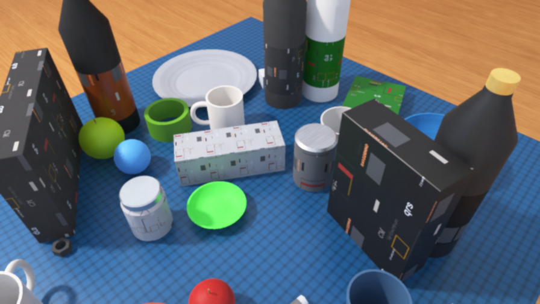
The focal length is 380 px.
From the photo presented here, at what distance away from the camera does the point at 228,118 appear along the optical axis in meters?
0.772

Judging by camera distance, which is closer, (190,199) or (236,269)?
(236,269)

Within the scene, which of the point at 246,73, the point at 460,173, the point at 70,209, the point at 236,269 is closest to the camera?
the point at 460,173

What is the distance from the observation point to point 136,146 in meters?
0.705

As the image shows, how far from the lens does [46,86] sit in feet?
2.167

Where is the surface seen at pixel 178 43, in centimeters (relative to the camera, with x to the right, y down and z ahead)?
(-56.8, -66.8, 234.1)

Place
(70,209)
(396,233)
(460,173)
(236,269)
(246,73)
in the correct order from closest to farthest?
(460,173) < (396,233) < (236,269) < (70,209) < (246,73)

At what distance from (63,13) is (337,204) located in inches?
22.44

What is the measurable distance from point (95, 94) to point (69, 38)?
4.67 inches

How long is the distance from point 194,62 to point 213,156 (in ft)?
1.420

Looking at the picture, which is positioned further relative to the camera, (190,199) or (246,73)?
(246,73)

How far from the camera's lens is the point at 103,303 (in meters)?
0.556

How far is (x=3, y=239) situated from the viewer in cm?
63.7

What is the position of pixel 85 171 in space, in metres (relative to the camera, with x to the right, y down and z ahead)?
(-0.364, 0.039, 0.747)

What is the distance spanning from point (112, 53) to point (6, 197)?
312 millimetres

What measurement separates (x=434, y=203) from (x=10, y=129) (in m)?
0.580

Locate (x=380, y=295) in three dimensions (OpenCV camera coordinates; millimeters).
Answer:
(145, 189, 497)

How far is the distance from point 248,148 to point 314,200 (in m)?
0.153

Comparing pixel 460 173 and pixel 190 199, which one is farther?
pixel 190 199

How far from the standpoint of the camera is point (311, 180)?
0.677m

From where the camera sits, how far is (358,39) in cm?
235.8

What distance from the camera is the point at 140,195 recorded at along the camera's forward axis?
579 millimetres

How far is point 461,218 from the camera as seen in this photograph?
1.740ft
